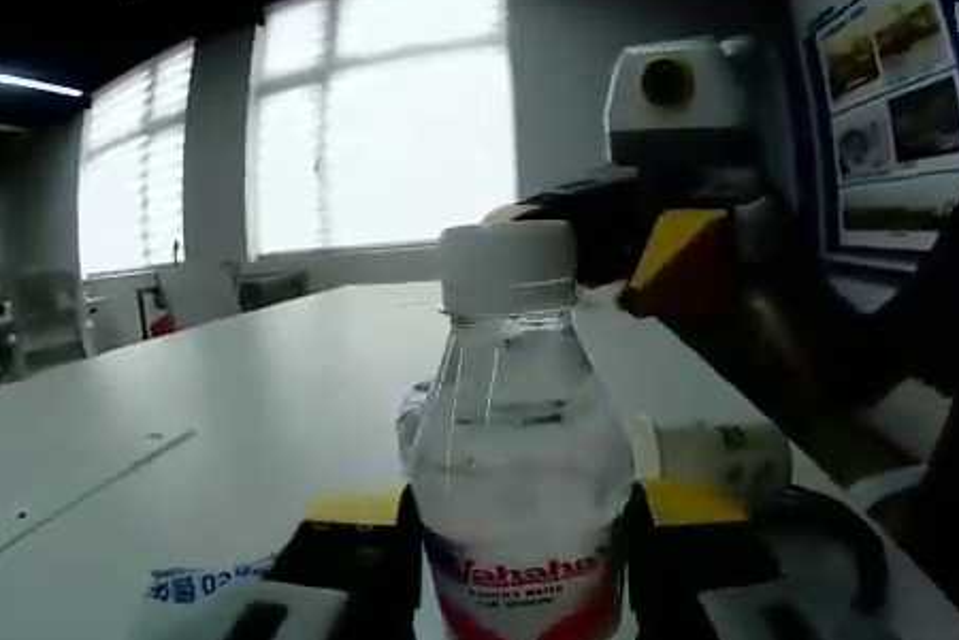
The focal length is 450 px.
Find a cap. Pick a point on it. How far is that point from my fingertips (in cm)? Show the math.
Where the fingertips would meet: at (529, 449), depth ≈ 12.4 cm
Cap: at (508, 267), depth ≈ 8.4 cm
Ahead = object depth - fingertip depth = 8.4 - 12.4 = -4.0 cm
Right of the fingertips ≈ -0.3 cm
Down from the fingertips ≈ -5.2 cm
Distance = √(ahead² + right² + down²) = √((-4.0)² + (-0.3)² + (-5.2)²) = 6.6 cm
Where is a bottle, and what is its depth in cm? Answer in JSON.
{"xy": [521, 534], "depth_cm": 7.9}
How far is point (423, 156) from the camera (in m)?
2.41
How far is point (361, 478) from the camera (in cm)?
30.2
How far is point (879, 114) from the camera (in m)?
1.39
